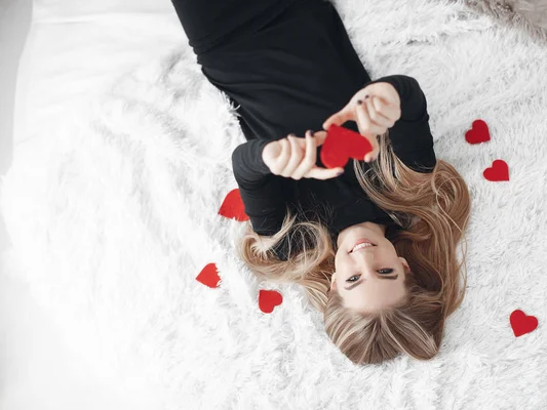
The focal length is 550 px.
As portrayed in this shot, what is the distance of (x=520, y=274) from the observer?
1301mm

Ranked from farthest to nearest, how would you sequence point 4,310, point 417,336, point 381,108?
point 4,310 > point 417,336 > point 381,108

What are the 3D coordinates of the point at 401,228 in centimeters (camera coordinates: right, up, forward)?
(32, -6, 137)

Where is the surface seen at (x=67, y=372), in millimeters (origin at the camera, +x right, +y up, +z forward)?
(-506, -412, 1365)

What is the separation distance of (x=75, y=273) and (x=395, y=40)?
0.98m

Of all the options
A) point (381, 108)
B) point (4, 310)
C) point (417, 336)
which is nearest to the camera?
point (381, 108)

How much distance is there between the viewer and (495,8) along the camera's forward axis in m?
1.36

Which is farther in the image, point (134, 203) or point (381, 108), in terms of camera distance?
point (134, 203)

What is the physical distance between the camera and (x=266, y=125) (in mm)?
1343

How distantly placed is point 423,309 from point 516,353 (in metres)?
0.27

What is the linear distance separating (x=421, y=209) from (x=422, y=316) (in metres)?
0.28

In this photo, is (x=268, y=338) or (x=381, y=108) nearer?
(x=381, y=108)

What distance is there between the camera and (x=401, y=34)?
140 centimetres

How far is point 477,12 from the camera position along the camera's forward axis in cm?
138

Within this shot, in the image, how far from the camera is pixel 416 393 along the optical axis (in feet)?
4.14

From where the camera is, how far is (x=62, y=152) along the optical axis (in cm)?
137

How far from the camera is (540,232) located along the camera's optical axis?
51.7 inches

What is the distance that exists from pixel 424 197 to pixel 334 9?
1.76ft

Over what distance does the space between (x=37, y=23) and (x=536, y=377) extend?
1.56 m

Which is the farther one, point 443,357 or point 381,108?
point 443,357

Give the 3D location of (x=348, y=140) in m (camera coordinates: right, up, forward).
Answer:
(0.13, 0.11, 0.98)

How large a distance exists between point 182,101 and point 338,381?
78 centimetres

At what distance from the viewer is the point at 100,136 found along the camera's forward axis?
137 cm
